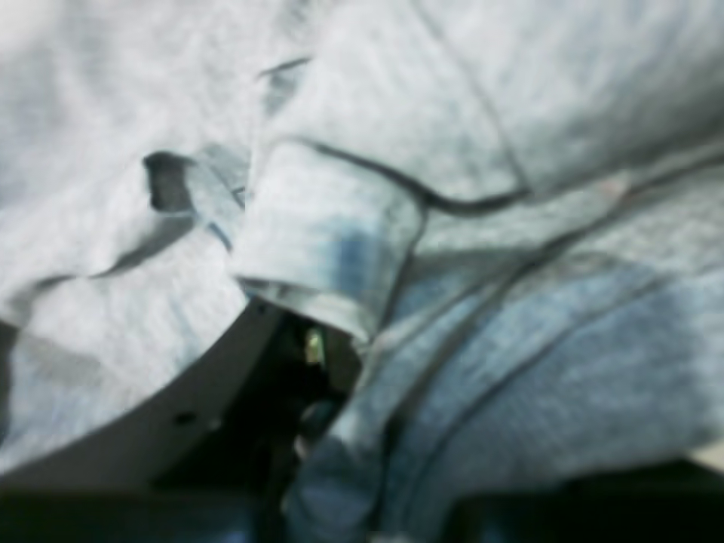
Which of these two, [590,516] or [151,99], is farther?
[151,99]

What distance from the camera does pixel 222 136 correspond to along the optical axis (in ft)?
0.410

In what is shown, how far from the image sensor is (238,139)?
0.123m

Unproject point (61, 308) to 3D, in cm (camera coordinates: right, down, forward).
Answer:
(-9.6, 1.2, 13.8)

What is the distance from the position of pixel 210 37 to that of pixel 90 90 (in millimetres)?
45

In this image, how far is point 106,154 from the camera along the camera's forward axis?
136 millimetres

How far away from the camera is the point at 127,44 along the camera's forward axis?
133mm

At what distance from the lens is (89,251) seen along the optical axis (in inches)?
5.08

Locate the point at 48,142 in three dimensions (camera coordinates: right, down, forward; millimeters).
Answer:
(-102, -42, 142)

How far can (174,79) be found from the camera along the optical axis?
130 mm

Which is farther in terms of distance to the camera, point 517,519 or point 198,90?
point 198,90

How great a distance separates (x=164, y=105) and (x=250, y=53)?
1.26 inches

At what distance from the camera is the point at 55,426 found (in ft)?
0.476

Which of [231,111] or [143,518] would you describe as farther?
[231,111]

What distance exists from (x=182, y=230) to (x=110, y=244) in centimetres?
2.2

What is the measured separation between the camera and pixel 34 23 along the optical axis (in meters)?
0.138

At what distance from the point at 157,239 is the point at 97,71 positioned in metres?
0.059

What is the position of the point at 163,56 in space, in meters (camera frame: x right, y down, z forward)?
(-0.060, -0.066, 0.130)

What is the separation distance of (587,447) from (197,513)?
4.5 cm

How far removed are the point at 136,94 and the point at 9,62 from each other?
1.87 inches

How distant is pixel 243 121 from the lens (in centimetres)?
12.3
